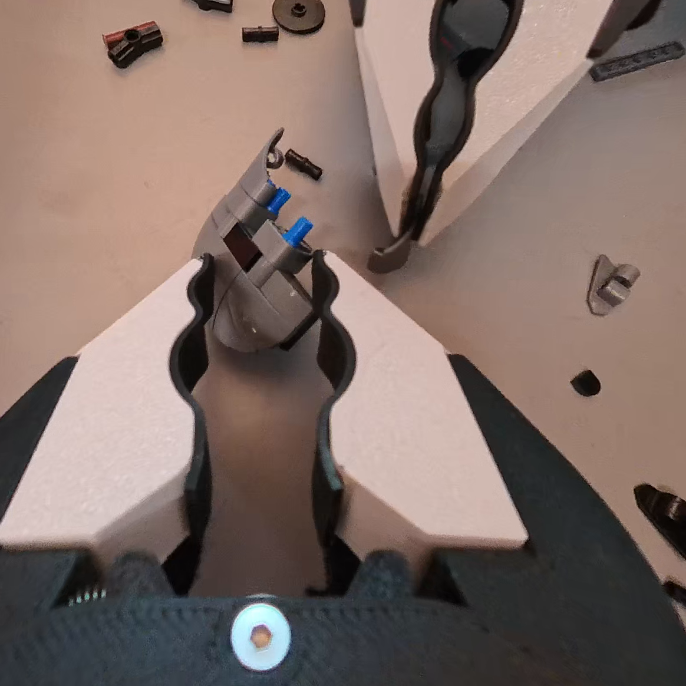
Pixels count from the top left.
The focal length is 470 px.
### Let me know the depth of the surface at (56, 252). (Unit: millimetres)
158 mm

### how much farther is the surface at (336, 27) compared to the surface at (214, 554)
(Unit: millimetres)
59 mm

### Compute the depth of the surface at (604, 150) in camera coordinates. (Unit: millimetres)
219 mm

